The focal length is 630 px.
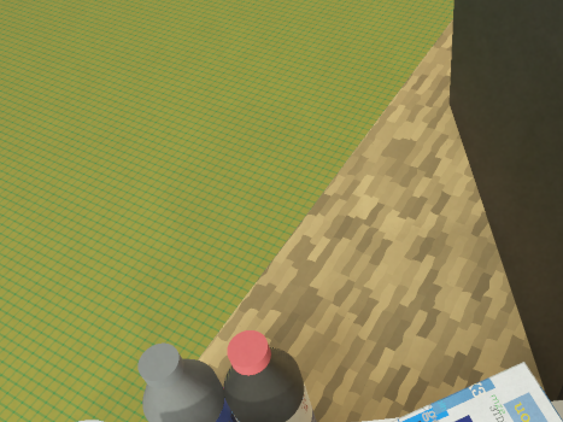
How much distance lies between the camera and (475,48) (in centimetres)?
67.7

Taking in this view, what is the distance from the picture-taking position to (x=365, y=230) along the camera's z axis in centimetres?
75.4

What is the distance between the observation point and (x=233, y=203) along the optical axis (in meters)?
1.920

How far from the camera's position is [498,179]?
0.655m

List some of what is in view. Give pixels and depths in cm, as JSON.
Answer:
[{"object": "bottle", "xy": [183, 397], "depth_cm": 48.6}]

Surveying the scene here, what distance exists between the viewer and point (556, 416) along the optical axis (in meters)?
0.219

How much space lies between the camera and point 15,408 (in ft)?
5.259

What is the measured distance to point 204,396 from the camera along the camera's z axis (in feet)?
1.634
